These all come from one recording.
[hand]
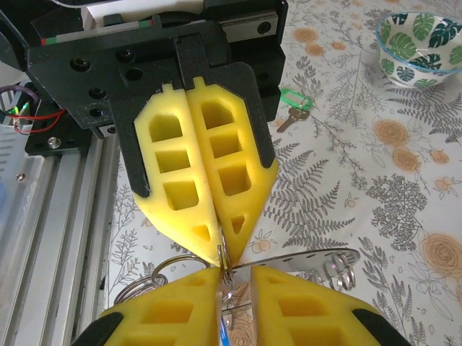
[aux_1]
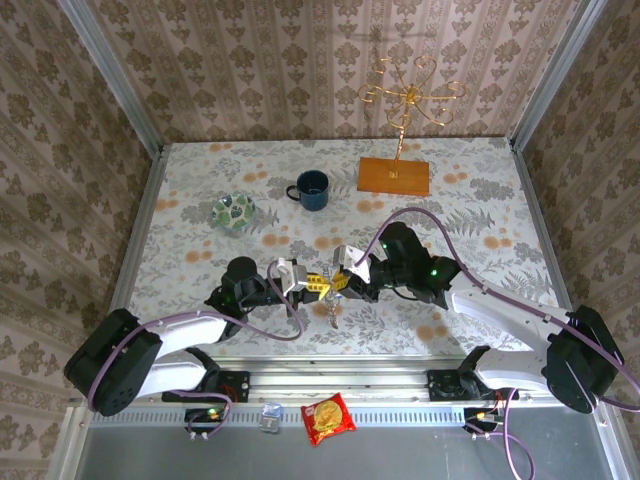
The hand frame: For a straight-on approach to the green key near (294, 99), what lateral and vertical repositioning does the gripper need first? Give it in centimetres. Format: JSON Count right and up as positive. {"right_cm": 8.2, "up_cm": 0.3}
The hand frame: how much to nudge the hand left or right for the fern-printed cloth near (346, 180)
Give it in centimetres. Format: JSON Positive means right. {"right_cm": 12.2}
